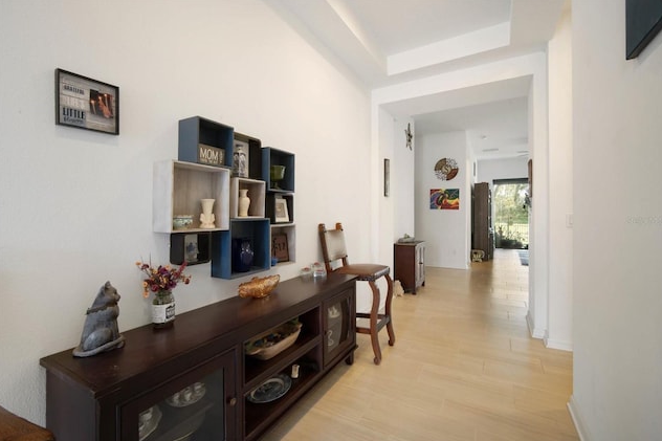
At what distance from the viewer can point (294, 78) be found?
2.54m

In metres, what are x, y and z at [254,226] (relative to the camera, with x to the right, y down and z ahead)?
(-0.52, 0.04, 2.08)

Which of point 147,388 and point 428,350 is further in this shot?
point 428,350

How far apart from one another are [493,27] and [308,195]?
96.6 inches

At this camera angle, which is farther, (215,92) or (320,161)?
(320,161)

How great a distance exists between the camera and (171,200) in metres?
1.43

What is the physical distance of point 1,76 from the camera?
3.44ft

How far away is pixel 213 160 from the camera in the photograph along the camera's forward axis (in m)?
1.69

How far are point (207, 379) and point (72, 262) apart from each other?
0.72 metres

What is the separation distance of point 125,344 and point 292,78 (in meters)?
2.16

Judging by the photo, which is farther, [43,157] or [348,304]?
[348,304]

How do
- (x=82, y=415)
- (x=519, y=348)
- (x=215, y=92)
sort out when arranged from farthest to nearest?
(x=519, y=348), (x=215, y=92), (x=82, y=415)

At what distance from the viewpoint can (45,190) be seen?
115 centimetres

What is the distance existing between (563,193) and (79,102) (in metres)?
3.52

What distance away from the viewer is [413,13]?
2.81 metres

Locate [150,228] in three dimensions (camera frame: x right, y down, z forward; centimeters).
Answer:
(-88, 4, 149)

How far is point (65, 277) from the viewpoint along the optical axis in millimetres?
1201

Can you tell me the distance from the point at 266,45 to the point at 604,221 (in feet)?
7.43

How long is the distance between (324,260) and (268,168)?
1.12 meters

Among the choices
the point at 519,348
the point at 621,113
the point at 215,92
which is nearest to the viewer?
the point at 621,113

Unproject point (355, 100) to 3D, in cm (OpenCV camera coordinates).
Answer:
(28, -139, 355)

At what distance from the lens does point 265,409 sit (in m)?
1.64

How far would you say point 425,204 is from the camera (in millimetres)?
7008
